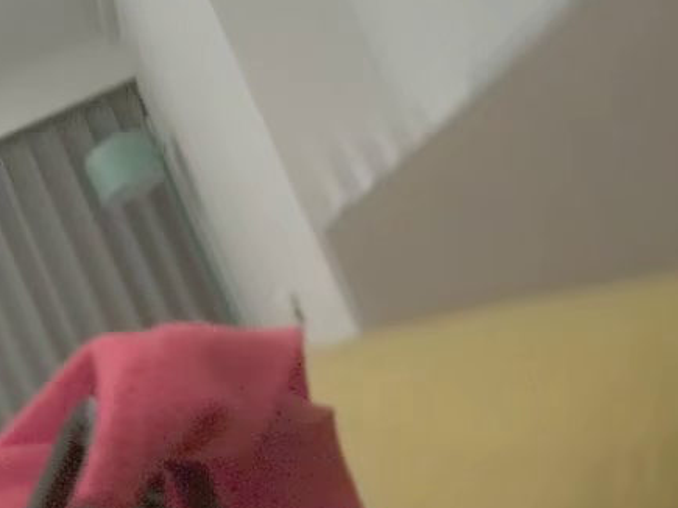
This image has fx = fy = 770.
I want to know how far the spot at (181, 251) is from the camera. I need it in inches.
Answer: Roughly 138.4 in.
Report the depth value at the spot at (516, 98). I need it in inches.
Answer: It's about 32.3 in away.
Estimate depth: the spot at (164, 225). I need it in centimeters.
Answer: Estimated at 352.6 cm.
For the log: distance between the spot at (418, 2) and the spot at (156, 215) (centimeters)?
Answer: Roughly 223.6 cm in a straight line.
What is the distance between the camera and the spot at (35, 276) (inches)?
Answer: Somewhere near 132.7 in.
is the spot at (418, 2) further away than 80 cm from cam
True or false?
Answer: True
